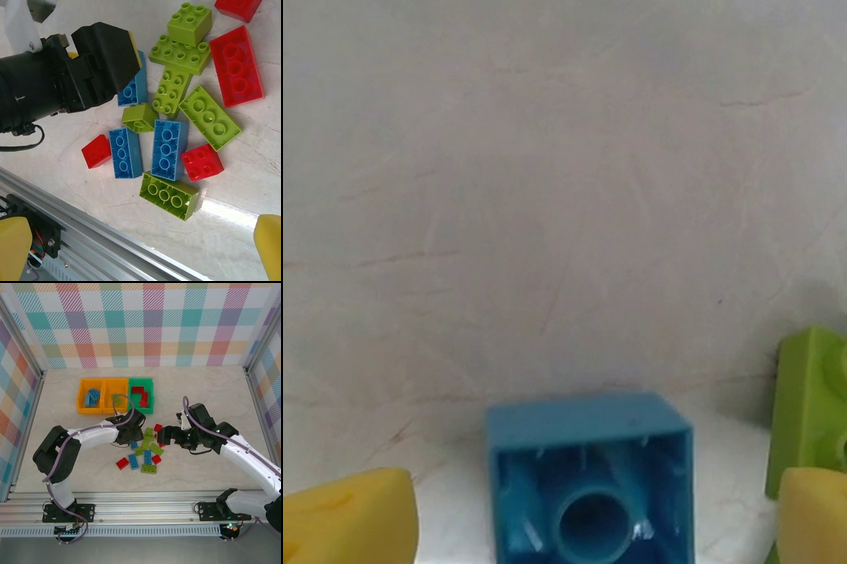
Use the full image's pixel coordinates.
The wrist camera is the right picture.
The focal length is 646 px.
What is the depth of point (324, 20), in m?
0.107
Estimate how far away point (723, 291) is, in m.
0.124
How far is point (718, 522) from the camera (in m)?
0.127
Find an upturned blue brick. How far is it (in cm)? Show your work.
Position in the image: (590, 455)
Endpoints: (493, 525), (693, 521)
Apparent size = √((693 − 493)² + (525 − 521)²) = 200 px
True size ≈ 3.1 cm
Distance from the camera = focal length × true size / apparent size = 646 × 3.1 / 200 = 10.0 cm
